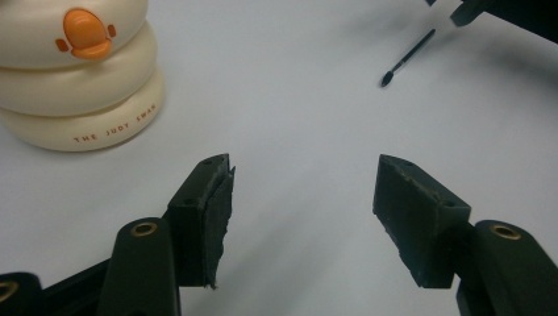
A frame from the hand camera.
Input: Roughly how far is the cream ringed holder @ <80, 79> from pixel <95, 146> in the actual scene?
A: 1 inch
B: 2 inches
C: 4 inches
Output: B
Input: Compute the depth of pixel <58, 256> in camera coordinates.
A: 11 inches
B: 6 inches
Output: B
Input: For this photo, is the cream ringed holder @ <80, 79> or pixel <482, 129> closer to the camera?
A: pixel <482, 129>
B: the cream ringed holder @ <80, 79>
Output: B
